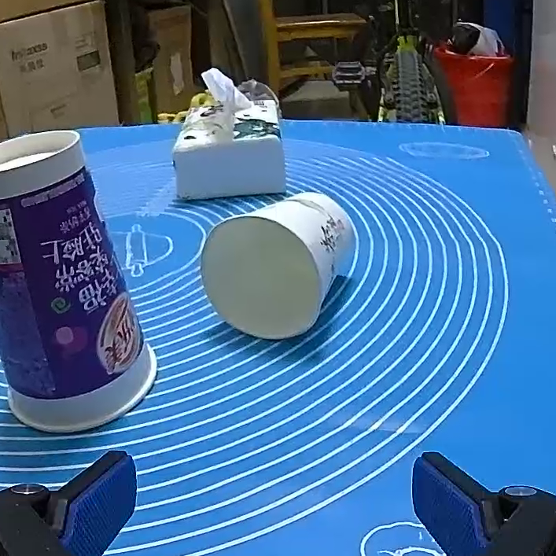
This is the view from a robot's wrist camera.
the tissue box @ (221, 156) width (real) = 3 inches.
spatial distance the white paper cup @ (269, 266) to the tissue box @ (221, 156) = 8 inches.
